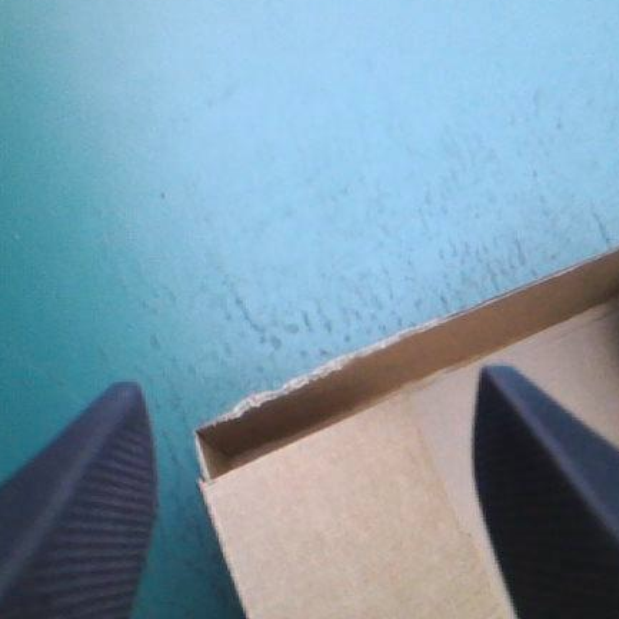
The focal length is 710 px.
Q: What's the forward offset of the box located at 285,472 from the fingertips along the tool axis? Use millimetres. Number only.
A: 99
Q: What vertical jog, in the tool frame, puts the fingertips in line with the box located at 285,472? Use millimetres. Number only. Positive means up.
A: -89
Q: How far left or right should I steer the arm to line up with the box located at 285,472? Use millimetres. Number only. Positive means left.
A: 7
